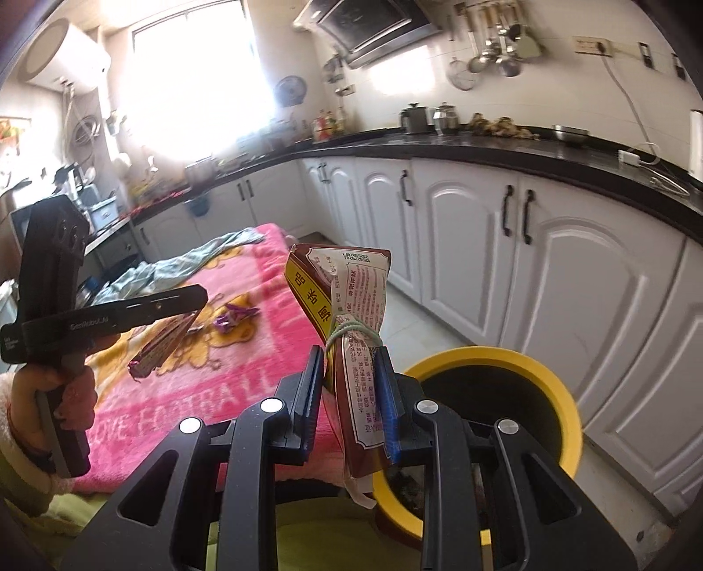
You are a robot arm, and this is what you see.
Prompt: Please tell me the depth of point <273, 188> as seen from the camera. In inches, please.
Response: 68.9 in

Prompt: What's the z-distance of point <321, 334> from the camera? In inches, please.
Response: 5.2 in

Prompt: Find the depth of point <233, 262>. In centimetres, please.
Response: 66.1 cm

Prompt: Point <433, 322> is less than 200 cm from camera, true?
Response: Yes

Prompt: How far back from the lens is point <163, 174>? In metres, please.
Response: 1.666 m

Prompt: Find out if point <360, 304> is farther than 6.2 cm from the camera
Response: Yes

